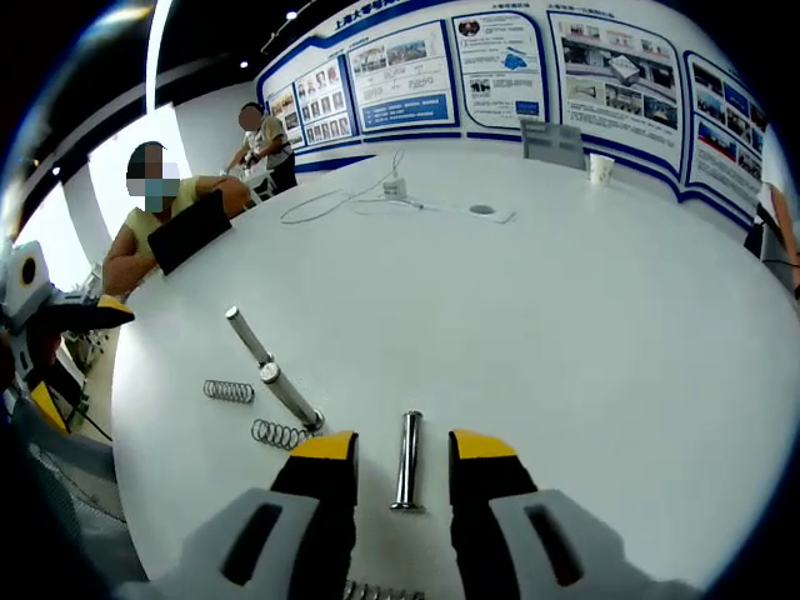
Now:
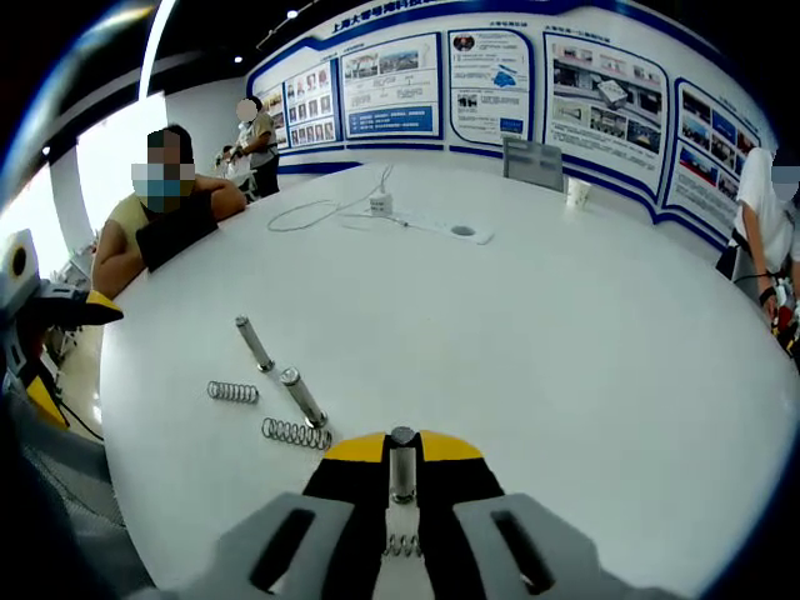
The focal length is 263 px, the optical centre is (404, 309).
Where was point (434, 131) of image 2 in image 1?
[450, 119]
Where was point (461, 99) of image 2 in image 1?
[474, 84]
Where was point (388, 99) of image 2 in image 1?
[400, 90]
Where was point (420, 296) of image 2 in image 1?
[434, 280]
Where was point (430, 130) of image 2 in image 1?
[446, 118]
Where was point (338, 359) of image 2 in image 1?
[339, 352]
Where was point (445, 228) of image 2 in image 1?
[464, 207]
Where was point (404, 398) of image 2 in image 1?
[410, 396]
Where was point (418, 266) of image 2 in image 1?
[432, 249]
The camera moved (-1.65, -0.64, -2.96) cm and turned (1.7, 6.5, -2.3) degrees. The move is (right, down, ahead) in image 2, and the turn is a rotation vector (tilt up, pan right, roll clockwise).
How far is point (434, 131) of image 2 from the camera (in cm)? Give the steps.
Match in image 1: (450, 119)
Lens distortion: too large to triangulate
Depth ≈ 189.8 cm
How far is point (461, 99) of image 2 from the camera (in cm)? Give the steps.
Match in image 1: (474, 84)
Lens distortion: too large to triangulate
Depth ≈ 157.2 cm
